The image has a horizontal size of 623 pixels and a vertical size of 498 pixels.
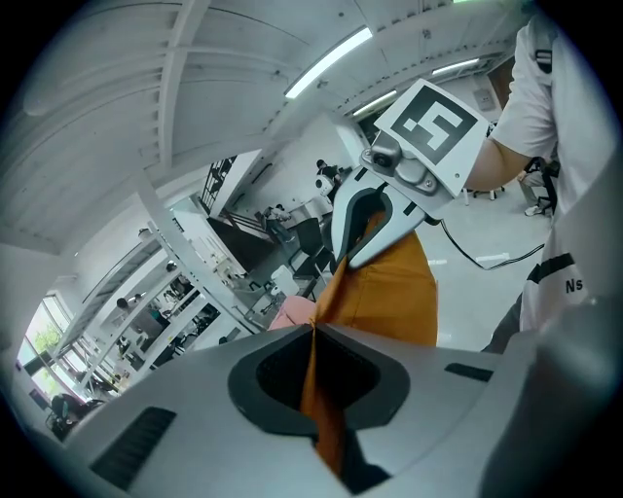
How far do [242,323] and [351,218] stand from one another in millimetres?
2147

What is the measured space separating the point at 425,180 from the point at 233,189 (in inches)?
215.01

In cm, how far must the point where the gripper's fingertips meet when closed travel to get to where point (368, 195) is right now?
14.1

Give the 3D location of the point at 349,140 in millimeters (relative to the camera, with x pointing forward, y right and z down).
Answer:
(3526, 1033, -3056)

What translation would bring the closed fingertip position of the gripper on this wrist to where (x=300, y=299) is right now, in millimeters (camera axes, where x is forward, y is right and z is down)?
(741, -83, 243)

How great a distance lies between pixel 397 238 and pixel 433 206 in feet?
0.171

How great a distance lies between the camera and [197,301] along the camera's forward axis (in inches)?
58.51

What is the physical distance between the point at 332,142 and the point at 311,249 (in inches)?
122.69

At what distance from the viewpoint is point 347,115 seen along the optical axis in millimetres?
3837

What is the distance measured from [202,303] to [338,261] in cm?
177.6

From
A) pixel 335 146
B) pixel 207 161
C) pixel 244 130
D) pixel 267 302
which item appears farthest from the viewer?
pixel 335 146

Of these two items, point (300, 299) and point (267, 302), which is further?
point (267, 302)

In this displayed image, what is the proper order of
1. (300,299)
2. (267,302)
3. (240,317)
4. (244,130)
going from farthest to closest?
1. (244,130)
2. (240,317)
3. (267,302)
4. (300,299)

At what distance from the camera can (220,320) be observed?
70.46 inches

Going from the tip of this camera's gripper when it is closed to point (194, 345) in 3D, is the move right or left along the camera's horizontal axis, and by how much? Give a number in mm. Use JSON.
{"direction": "left", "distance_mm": 1650}

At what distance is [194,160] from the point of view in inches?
70.97

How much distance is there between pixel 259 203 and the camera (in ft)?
18.588

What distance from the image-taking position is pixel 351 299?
0.143 meters

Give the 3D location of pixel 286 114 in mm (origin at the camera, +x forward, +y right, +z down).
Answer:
(2257, -511, -2635)

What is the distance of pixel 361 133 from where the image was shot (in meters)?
4.508

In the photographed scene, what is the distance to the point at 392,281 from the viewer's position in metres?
0.141

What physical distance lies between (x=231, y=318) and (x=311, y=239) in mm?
1470

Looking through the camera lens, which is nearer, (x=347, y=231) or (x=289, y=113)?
(x=347, y=231)

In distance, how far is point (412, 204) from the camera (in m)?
0.138

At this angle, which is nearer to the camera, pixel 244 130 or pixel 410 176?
pixel 410 176

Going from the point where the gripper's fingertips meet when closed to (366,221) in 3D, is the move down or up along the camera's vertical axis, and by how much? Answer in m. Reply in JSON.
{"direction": "up", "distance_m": 0.091}

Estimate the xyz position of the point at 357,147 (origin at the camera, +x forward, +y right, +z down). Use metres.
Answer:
(3.818, 1.340, -3.069)
